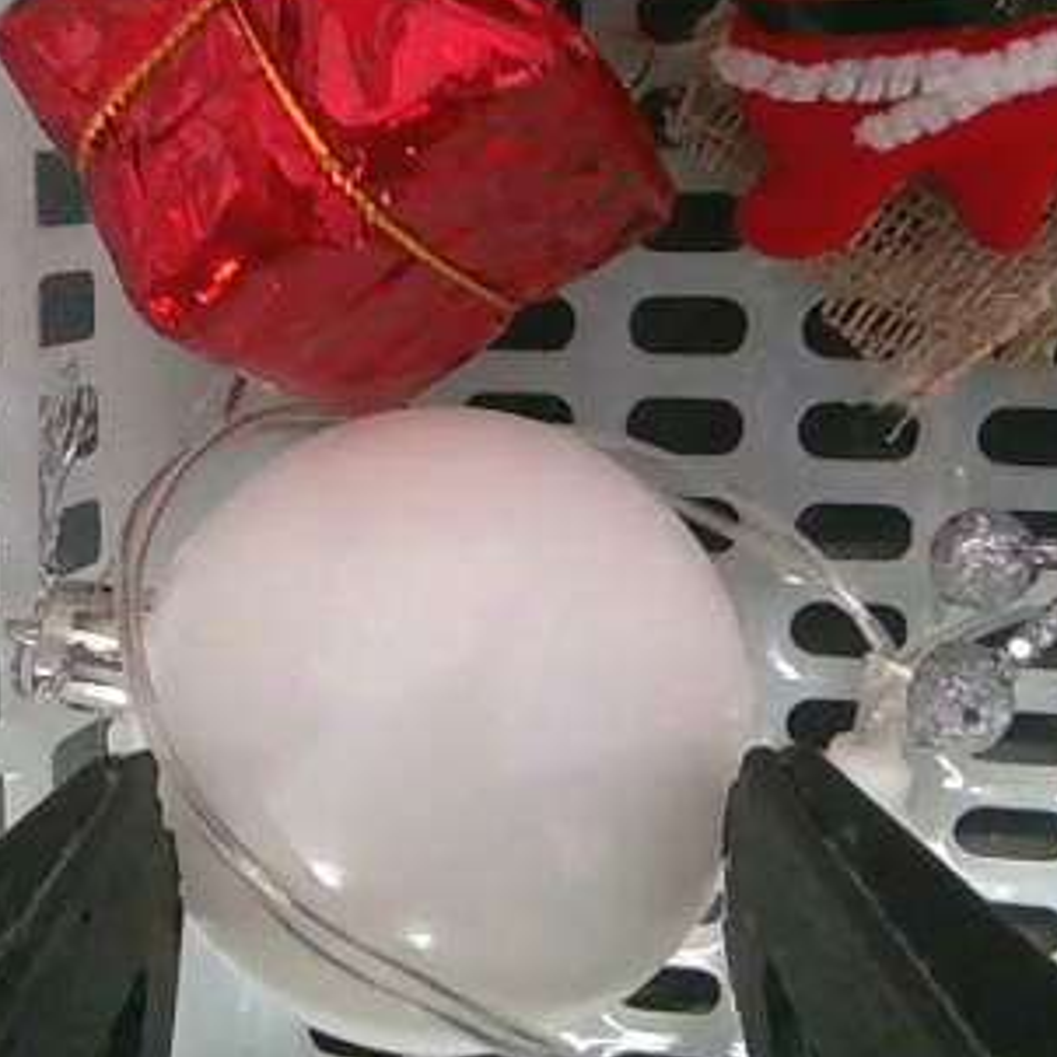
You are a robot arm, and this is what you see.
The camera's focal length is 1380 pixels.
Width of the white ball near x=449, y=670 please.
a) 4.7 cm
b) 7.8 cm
a) 4.7 cm
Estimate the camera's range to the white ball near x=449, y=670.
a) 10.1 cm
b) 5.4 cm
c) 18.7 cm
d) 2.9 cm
a) 10.1 cm
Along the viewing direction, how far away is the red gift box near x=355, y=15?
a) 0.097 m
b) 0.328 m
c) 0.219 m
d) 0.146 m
a) 0.097 m
